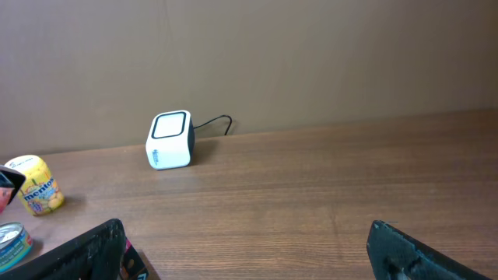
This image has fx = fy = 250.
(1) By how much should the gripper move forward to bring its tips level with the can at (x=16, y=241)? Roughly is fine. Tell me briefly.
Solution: 19 centimeters ahead.
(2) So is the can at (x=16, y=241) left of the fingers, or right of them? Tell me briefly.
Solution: Left, I think.
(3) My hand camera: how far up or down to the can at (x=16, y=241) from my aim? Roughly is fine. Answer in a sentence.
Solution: Moving 21 centimeters down aligns it.
